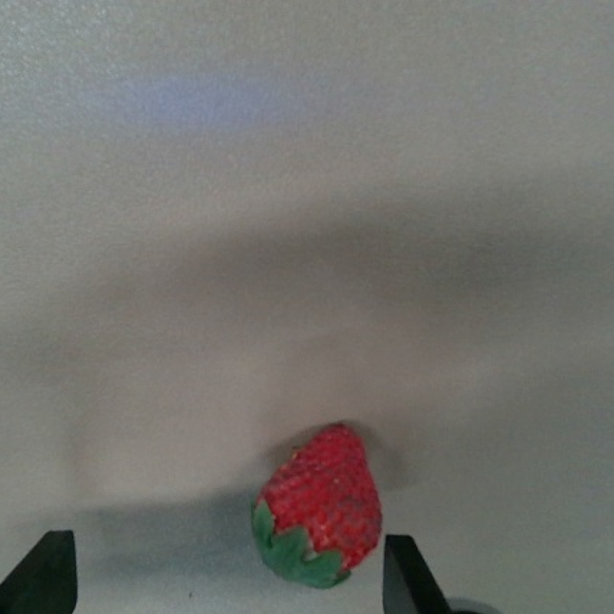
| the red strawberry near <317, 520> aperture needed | 3.4 centimeters. |
